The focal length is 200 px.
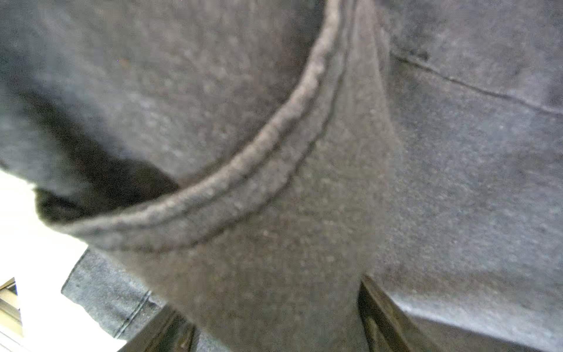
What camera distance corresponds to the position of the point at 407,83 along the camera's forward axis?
0.280 feet

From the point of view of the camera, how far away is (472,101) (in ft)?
0.26

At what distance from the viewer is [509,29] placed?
0.236 feet

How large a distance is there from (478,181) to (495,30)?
56 millimetres

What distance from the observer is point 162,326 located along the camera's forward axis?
0.210ft

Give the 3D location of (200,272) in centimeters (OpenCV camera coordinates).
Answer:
(-2.6, 3.0, 6.4)

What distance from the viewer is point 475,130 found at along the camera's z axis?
83 millimetres

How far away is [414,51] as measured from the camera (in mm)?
82

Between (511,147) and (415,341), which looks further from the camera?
(511,147)

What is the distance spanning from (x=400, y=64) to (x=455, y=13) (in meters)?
0.02

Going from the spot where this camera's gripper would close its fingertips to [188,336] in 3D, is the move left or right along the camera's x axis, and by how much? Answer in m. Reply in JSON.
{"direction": "left", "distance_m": 0.037}

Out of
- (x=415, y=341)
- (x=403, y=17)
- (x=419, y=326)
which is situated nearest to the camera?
(x=415, y=341)

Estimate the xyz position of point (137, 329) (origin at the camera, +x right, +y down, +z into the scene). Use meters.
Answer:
(-0.111, 0.112, 0.152)

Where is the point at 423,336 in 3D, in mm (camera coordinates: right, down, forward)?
(44, 46, 60)

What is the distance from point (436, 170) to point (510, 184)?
0.097 ft

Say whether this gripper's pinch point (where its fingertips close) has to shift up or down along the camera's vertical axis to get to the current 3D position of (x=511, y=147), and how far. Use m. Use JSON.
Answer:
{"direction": "up", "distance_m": 0.062}

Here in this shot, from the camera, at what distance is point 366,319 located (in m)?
0.08

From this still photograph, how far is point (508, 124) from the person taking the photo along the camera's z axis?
8.0 cm

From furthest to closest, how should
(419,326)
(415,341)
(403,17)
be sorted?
(419,326) > (403,17) > (415,341)

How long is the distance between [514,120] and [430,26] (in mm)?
49

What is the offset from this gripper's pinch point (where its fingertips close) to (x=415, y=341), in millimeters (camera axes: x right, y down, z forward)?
(41, -5, -36)

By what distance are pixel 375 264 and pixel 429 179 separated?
0.156 feet

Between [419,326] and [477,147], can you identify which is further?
[419,326]

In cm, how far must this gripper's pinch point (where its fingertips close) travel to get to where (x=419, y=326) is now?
8.5

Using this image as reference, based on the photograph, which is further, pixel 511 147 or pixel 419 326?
pixel 419 326

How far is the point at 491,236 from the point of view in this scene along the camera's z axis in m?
0.09
